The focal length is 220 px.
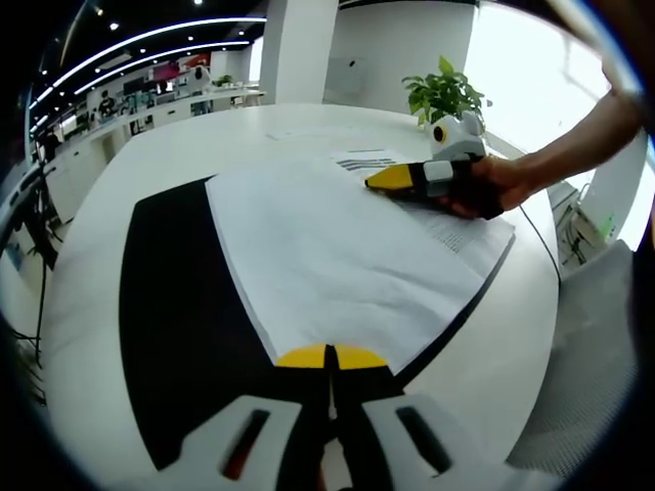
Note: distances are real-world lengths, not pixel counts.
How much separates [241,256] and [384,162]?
11.69 inches

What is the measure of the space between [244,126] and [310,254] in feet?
1.658

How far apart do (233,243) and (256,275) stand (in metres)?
0.042

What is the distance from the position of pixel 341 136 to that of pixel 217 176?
322mm

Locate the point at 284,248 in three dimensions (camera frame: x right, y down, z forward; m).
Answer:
(-0.038, 0.002, 0.177)

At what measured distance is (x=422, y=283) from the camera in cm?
16.2

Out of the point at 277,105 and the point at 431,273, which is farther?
the point at 277,105

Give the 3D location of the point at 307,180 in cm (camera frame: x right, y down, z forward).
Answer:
(-2.8, -8.3, 26.4)

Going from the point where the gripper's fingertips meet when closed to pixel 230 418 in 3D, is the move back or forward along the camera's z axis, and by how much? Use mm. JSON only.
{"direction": "back", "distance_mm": 70}

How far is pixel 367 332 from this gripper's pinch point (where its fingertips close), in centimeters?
2.5

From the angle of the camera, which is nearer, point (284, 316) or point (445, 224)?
point (284, 316)

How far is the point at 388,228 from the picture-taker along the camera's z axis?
0.208 metres

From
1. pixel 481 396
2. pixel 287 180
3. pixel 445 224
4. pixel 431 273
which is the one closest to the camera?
pixel 481 396

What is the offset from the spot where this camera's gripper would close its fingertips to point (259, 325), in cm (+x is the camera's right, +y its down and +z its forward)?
(-4.8, -0.7, 1.0)

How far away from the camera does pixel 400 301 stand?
0.489 feet

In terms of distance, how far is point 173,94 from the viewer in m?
2.290

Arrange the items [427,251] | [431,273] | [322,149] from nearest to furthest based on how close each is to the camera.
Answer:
[431,273]
[427,251]
[322,149]

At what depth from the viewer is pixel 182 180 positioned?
0.251m

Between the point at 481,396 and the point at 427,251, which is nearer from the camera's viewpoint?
the point at 481,396

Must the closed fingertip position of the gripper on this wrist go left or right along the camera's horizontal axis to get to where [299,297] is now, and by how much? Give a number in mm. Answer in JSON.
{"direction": "left", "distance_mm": 24}

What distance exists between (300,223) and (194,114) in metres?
4.739

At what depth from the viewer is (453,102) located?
59.9cm

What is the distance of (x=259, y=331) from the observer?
0.123 meters

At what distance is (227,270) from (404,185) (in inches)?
7.54

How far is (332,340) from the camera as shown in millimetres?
124

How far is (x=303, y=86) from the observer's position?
2.259 metres

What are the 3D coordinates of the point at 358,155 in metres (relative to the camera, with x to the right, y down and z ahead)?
(0.051, -0.157, 0.353)
